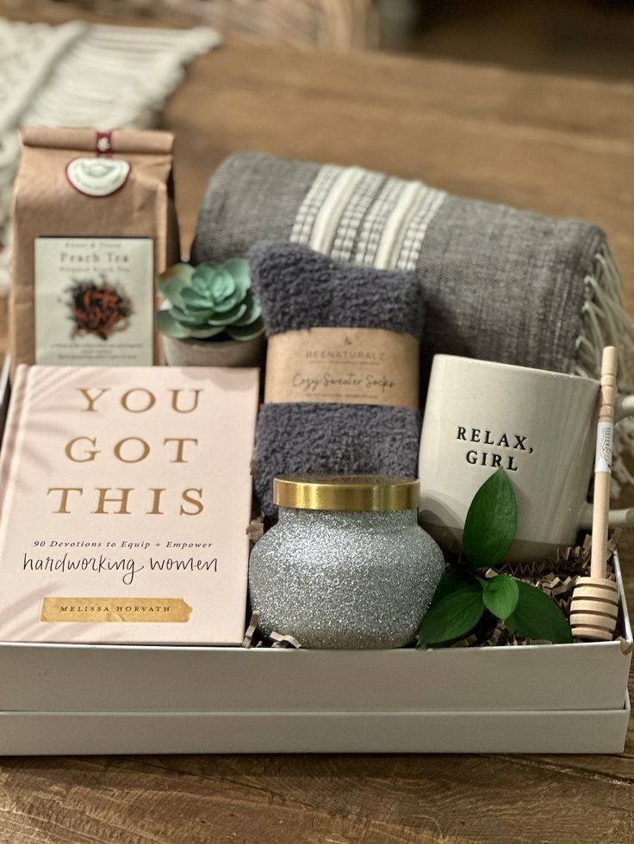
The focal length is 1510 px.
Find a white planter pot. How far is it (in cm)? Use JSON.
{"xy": [214, 353], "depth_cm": 91.1}
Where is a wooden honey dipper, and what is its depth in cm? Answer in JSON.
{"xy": [599, 586], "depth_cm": 77.1}
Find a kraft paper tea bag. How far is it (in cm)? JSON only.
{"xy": [90, 246], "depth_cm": 95.6}
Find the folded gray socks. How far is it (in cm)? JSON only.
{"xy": [332, 425], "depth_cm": 87.0}
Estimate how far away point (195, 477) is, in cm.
85.0
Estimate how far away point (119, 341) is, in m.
0.953
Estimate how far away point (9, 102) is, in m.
1.216
